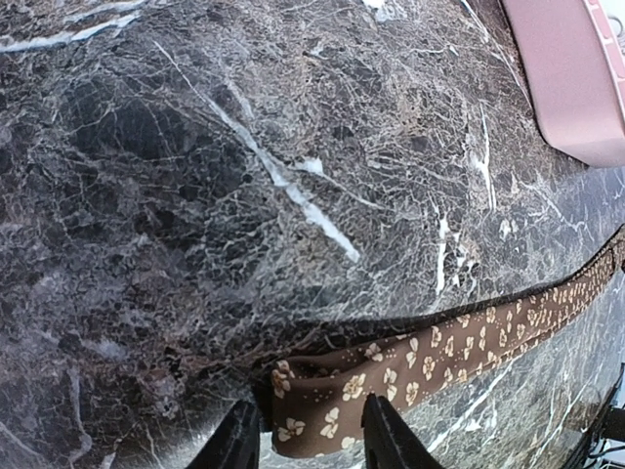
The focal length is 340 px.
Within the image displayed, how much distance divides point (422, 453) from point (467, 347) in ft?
0.38

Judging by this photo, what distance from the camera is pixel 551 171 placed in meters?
0.24

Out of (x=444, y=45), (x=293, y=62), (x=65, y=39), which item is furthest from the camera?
(x=444, y=45)

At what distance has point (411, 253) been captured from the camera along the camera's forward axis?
15.0 centimetres

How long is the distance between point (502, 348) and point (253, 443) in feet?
0.55

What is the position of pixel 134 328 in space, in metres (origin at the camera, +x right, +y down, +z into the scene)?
(-0.055, 0.030, 0.096)

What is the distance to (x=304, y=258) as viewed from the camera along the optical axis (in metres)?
0.12

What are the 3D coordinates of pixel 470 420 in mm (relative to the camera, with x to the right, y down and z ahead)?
(105, 117, 173)

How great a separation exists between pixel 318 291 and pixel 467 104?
0.15 m

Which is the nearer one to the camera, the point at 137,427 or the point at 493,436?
the point at 137,427

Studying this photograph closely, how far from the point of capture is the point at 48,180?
85 millimetres

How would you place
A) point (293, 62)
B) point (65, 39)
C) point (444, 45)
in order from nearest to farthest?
point (65, 39), point (293, 62), point (444, 45)

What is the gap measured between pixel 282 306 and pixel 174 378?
0.05 m

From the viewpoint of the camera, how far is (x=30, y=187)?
0.268 ft

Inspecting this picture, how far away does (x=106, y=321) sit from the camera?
9.2cm

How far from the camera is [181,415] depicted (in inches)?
3.95

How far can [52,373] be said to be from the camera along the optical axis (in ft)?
0.27

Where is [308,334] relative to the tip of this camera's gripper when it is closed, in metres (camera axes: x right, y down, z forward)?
(-0.001, -0.017, 0.032)

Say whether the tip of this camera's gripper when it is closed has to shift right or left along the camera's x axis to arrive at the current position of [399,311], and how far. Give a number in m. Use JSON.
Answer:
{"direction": "right", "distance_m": 0.041}

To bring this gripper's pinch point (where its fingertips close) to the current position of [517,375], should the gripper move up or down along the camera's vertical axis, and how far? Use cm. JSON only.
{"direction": "down", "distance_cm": 5.0}

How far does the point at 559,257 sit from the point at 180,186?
305mm

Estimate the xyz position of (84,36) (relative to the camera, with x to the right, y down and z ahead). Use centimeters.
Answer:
(-8.0, -7.2, 8.9)

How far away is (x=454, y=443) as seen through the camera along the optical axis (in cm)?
16.6

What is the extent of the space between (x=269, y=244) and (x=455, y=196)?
10.9 cm

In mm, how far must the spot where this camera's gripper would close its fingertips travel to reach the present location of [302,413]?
10

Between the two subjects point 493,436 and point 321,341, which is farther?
point 493,436

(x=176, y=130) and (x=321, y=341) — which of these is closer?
(x=176, y=130)
